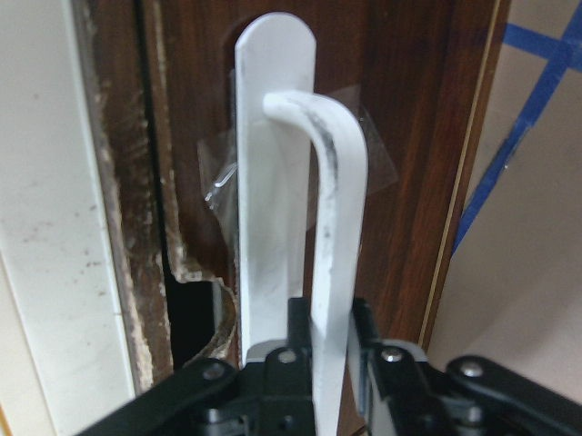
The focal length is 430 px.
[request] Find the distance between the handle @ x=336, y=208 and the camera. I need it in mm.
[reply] I'd say 117 mm.
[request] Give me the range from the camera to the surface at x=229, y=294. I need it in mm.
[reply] Looks like 155 mm.
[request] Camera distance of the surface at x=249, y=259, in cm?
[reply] Depth: 14.2 cm.
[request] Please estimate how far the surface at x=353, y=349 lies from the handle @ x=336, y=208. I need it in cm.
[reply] About 4.8 cm.
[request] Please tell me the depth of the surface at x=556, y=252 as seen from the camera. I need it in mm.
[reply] It's roughly 230 mm from the lens.
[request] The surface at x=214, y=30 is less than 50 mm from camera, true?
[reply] no
